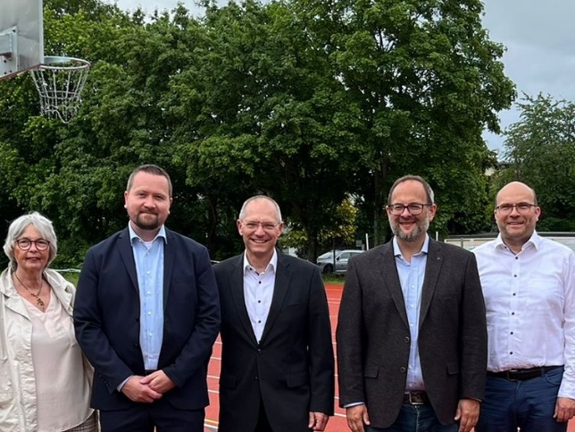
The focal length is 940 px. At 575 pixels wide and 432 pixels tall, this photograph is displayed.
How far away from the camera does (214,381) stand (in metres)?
11.3

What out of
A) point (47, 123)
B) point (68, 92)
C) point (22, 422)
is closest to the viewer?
point (22, 422)

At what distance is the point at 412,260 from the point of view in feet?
15.2

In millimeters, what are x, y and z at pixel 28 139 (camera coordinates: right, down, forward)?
(-11530, -3414, 41785)

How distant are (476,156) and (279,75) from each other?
7.37m

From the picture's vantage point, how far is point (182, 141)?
3491 centimetres

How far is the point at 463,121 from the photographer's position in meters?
31.7

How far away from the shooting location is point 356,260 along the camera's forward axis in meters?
4.63

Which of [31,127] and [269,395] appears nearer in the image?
[269,395]

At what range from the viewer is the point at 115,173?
3656 centimetres

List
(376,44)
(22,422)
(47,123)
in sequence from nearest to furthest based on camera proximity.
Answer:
(22,422), (376,44), (47,123)

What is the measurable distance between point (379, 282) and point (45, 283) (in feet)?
5.38

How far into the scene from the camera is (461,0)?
3203 centimetres

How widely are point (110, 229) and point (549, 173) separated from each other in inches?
1116

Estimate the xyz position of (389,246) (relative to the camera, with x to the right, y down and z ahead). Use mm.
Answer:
(505, 150, 4666)

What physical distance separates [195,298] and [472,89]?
28.2 m

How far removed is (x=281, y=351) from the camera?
14.9 ft

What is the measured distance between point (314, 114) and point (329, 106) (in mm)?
562

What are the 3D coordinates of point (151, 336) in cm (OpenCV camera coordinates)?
(-65, 58, 451)

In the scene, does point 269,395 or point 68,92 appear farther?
point 68,92

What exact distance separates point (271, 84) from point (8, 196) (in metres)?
18.0

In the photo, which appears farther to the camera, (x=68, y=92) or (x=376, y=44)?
(x=376, y=44)

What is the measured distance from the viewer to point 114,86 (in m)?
36.8
